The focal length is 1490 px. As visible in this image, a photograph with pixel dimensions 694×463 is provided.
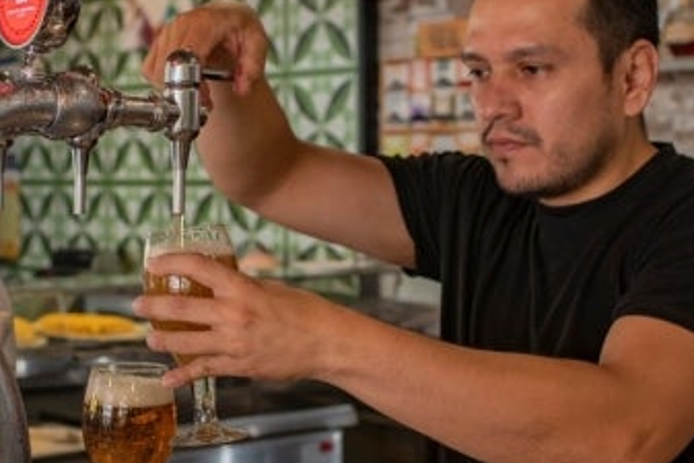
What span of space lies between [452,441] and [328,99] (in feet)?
14.7

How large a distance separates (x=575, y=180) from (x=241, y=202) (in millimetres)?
639

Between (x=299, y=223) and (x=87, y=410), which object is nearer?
(x=87, y=410)

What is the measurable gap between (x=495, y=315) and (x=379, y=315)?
2486 millimetres

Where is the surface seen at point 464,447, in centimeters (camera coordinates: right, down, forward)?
(12, 22, 149)

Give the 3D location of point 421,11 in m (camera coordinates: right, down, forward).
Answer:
(0.28, -0.83, 5.65)

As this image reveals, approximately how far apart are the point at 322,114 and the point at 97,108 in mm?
4733

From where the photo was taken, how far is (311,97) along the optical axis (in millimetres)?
5935

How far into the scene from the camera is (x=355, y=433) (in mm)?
4068

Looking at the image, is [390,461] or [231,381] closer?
[231,381]

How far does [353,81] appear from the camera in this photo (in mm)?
5837

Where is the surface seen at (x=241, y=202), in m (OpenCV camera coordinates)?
(-0.17, -0.05, 2.35)

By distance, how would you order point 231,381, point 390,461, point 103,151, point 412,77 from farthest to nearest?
1. point 103,151
2. point 412,77
3. point 390,461
4. point 231,381

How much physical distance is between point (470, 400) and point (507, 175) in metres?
0.54

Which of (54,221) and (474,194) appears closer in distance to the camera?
(474,194)

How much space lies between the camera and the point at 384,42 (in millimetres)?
5802

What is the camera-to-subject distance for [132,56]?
279 inches

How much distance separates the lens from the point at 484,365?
4.79 feet

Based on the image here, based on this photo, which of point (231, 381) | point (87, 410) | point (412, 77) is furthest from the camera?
point (412, 77)

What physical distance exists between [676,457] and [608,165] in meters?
0.40

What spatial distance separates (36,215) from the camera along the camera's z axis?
25.2 feet

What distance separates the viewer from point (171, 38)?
5.93 ft

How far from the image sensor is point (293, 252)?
232 inches
